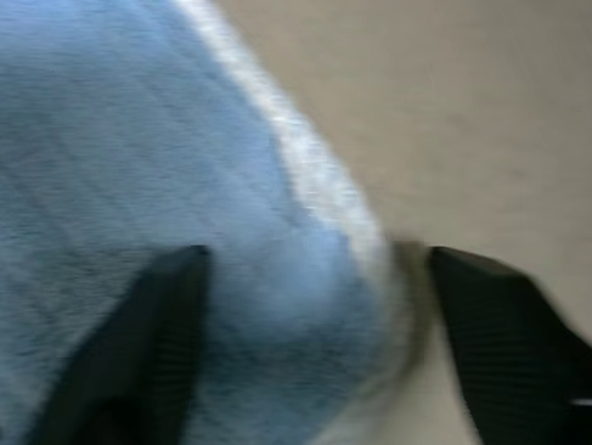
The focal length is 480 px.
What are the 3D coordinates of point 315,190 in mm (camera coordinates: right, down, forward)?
(4, -7, 102)

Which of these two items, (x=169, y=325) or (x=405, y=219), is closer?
(x=169, y=325)

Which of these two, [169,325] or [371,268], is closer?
[169,325]

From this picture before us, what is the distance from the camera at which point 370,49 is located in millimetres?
116

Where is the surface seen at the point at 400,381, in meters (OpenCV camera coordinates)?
(0.022, 0.034, 0.104)

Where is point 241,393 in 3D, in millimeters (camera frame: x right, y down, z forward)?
(-10, 32, 90)

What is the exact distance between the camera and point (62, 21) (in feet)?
0.322

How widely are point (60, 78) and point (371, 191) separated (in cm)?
7.0

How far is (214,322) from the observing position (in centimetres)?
9.2

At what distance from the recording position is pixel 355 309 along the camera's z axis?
0.322ft

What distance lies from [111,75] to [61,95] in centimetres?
1.1

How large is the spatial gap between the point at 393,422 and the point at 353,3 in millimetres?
98

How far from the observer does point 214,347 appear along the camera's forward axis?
9.1cm

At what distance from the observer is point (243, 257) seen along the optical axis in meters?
0.096

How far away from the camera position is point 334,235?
101 millimetres

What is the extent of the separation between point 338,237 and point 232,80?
4.1 cm

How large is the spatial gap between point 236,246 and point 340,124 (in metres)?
0.038

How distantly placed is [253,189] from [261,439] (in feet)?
0.160

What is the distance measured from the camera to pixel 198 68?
0.338 ft

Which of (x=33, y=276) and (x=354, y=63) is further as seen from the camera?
(x=354, y=63)

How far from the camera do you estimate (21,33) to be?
9.6 cm
